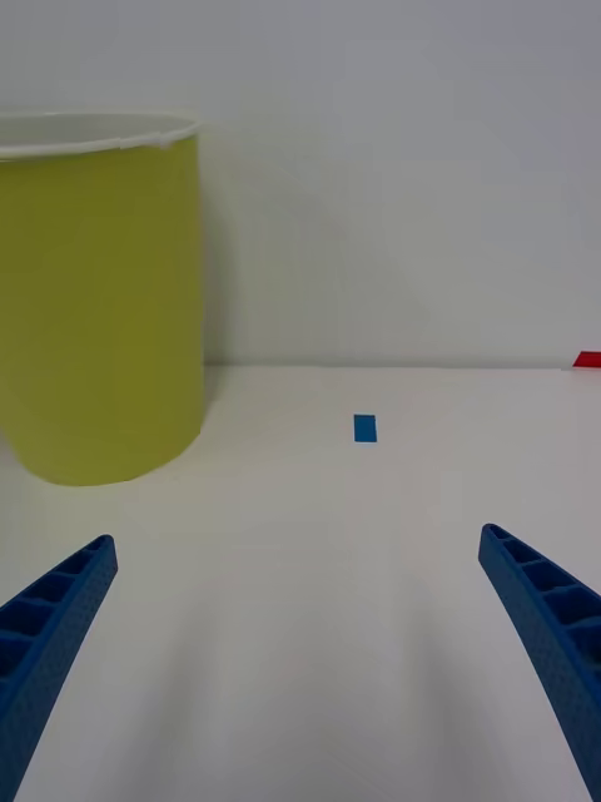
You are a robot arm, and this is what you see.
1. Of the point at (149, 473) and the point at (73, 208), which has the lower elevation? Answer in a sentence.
The one that's lower is the point at (149, 473).
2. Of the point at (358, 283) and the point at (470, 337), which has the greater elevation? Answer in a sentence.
Of the point at (358, 283) and the point at (470, 337), the point at (358, 283) is higher.
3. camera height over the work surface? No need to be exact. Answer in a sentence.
The camera is 0.26 m above the work surface.
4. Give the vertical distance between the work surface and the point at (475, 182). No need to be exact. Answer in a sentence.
The point at (475, 182) is 0.18 m above the work surface.
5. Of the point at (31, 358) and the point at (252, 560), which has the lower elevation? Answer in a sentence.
Of the point at (31, 358) and the point at (252, 560), the point at (252, 560) is lower.
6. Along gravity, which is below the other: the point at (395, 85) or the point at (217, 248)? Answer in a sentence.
Of the point at (395, 85) and the point at (217, 248), the point at (217, 248) is lower.
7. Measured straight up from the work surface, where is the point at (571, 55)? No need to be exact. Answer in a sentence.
Measured up from the work surface, the point at (571, 55) is at 0.27 m.
